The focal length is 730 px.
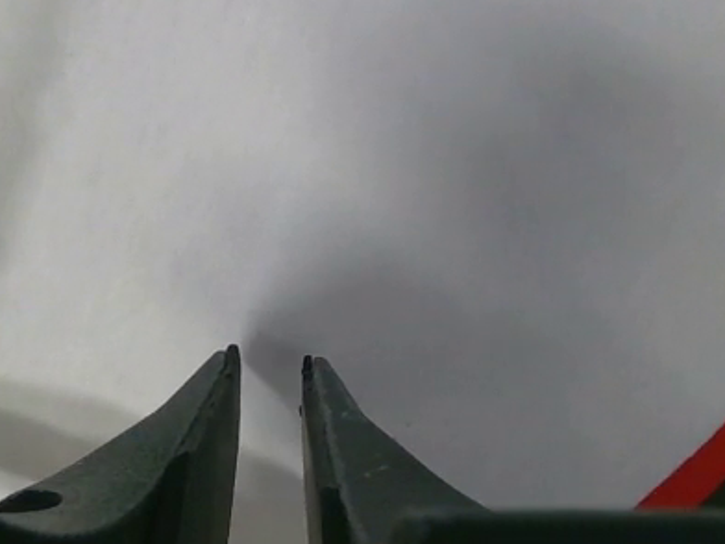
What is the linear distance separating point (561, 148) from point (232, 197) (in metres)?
0.065

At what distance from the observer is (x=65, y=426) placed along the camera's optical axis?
17.2 cm

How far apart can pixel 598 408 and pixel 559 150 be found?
0.055 meters

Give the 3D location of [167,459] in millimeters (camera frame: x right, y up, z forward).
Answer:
(-24, -23, 88)

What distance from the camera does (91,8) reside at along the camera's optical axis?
0.449 feet

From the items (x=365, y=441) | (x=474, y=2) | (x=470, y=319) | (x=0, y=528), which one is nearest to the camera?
(x=0, y=528)

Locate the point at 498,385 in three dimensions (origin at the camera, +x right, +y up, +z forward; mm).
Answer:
(29, -24, 156)

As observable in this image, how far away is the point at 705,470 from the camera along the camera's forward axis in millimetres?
157

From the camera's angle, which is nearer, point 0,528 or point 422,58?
point 0,528

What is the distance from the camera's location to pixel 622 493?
0.161 meters

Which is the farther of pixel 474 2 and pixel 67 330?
pixel 67 330

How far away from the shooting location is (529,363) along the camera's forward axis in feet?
0.505

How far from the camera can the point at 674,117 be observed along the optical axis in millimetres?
135

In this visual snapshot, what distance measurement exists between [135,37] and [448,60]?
6.0 cm

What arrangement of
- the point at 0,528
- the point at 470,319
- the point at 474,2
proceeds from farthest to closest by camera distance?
the point at 470,319, the point at 474,2, the point at 0,528

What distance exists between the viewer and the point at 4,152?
14.9 cm

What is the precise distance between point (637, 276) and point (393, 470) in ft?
0.263

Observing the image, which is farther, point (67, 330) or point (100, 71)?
point (67, 330)

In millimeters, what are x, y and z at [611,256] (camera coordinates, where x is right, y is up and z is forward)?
(48, 3, 144)

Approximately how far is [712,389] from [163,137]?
4.81 inches

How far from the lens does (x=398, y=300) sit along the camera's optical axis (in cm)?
15.2

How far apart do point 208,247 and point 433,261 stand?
4.7 cm

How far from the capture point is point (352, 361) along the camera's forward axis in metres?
0.158
